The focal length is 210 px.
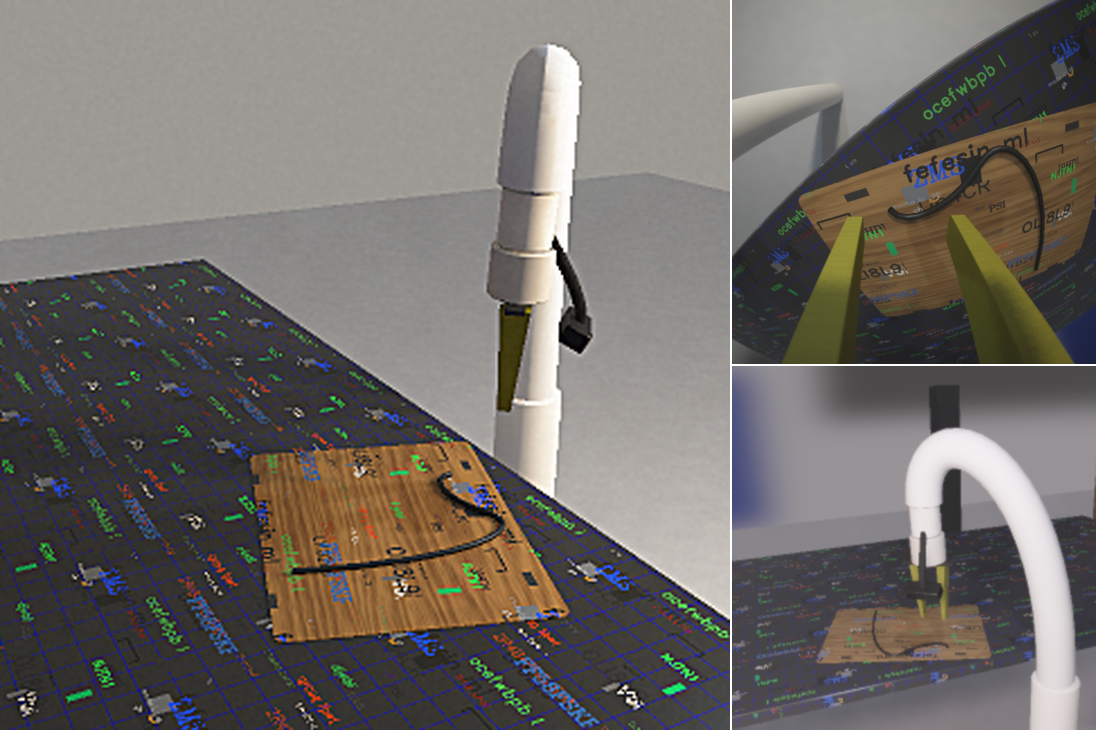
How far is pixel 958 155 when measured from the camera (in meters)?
0.200

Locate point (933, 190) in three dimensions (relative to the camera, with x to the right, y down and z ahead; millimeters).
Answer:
(20, 8, 215)

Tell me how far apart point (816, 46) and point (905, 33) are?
36.8cm

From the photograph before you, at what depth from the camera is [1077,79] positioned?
0.171 meters

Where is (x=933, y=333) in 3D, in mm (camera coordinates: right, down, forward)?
(56, 343, 395)

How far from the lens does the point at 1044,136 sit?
0.652ft

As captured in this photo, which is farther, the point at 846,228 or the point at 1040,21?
the point at 1040,21

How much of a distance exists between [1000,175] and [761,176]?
1.135 metres

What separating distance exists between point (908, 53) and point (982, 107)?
71.8 centimetres

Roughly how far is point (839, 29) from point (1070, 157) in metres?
0.877

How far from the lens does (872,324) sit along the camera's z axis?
0.352 m

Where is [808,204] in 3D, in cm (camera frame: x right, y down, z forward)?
(-11.4, 2.4, 21.0)

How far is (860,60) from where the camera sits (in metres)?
0.733

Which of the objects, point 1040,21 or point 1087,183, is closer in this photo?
point 1040,21

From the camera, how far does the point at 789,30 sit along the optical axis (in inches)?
24.31

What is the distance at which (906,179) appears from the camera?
0.207 m

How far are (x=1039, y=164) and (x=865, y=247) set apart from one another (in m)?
0.229

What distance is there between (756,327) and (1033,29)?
868 millimetres

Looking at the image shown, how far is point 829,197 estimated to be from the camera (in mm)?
208

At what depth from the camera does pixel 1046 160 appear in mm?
212

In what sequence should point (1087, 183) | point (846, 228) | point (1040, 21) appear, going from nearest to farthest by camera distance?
point (846, 228) < point (1040, 21) < point (1087, 183)

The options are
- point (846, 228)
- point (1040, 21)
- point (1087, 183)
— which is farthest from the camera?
point (1087, 183)
